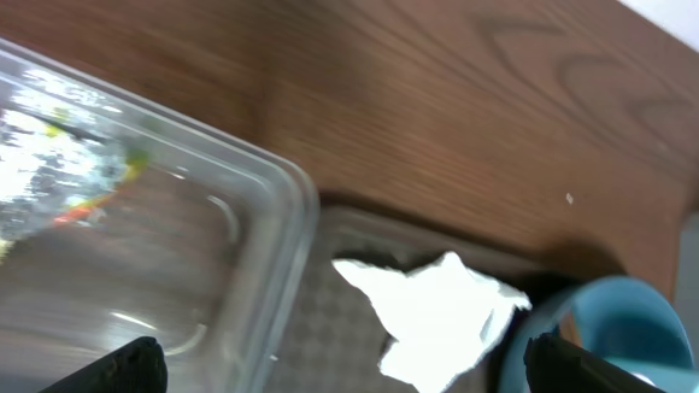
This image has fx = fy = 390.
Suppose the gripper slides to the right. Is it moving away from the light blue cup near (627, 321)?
no

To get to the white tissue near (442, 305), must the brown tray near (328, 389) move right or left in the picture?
right

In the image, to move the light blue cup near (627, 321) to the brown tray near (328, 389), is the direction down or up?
down

